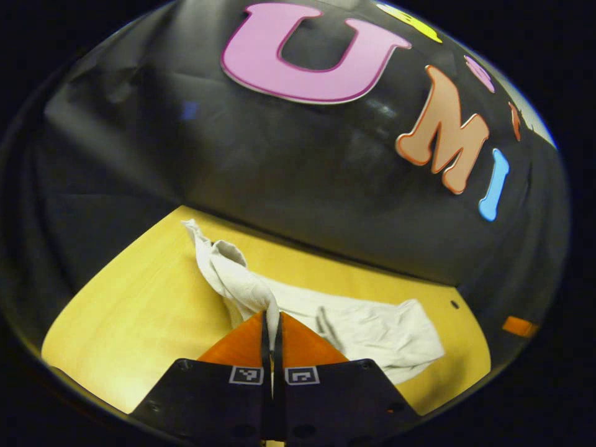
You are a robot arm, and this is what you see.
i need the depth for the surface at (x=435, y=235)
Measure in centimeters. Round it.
43
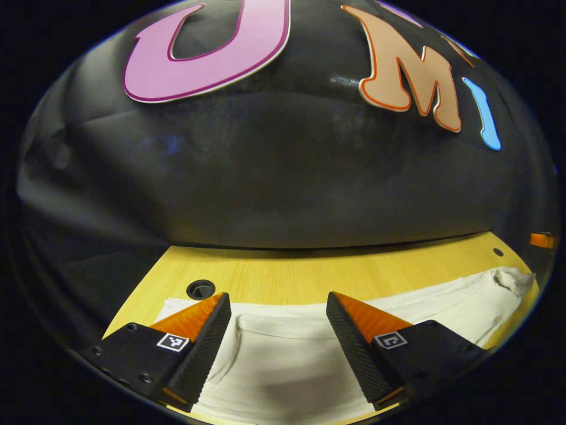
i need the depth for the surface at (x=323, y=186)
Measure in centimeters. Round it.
28
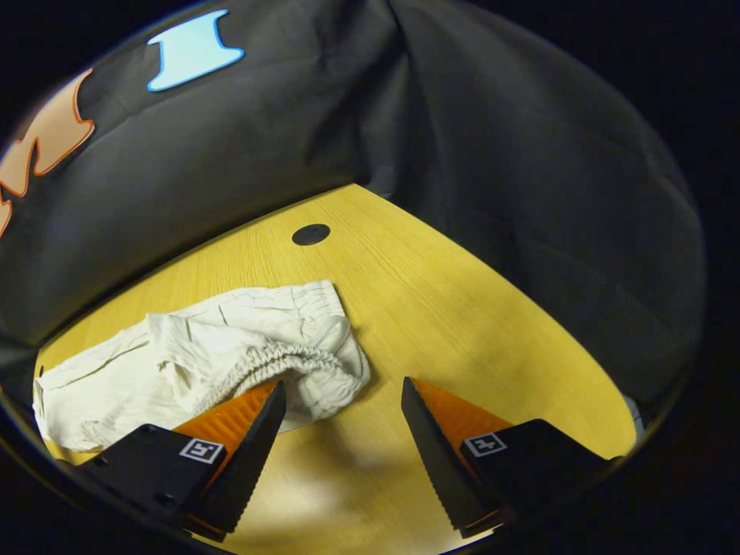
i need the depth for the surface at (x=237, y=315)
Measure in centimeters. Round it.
22
